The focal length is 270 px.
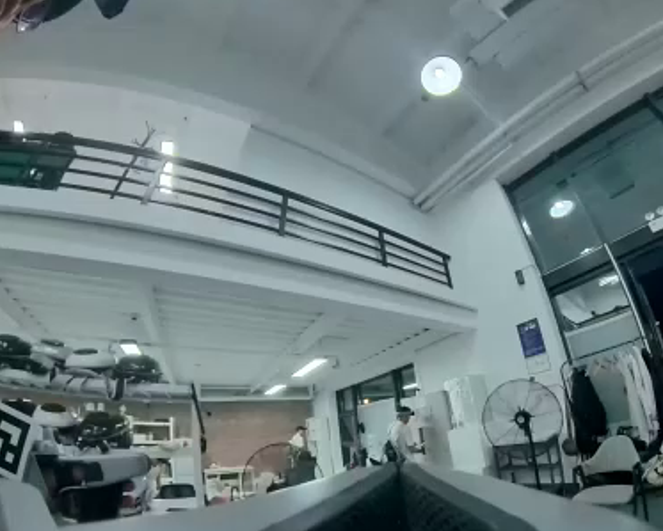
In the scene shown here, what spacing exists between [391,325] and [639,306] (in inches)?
132.74

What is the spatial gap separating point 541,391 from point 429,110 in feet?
15.537

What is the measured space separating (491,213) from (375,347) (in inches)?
123.80

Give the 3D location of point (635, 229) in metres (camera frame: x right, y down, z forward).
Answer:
(3.523, -0.701, 2.033)

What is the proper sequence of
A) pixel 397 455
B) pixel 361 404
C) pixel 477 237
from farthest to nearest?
pixel 361 404
pixel 477 237
pixel 397 455

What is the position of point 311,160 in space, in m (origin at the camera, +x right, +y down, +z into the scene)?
(-0.322, -1.578, 4.170)

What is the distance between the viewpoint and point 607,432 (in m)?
1.591

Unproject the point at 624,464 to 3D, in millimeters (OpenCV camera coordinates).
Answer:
(2043, 1320, 827)

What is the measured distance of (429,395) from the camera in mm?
3400

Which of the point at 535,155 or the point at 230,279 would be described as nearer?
the point at 230,279

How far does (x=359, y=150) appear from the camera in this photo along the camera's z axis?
4561 mm

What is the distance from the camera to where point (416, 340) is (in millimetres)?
4408

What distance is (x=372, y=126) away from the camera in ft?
15.764

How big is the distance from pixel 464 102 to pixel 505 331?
394.7 cm

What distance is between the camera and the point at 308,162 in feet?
13.421

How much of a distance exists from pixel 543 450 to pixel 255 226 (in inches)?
154.00

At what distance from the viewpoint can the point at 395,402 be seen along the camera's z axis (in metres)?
5.073

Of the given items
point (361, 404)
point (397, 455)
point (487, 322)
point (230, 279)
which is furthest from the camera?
point (361, 404)

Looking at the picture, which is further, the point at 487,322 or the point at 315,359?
the point at 315,359

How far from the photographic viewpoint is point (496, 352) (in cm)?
304.7

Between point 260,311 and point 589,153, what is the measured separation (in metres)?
5.168

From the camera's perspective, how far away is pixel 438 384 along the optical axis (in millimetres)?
3784

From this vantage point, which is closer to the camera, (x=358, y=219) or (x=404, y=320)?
(x=404, y=320)
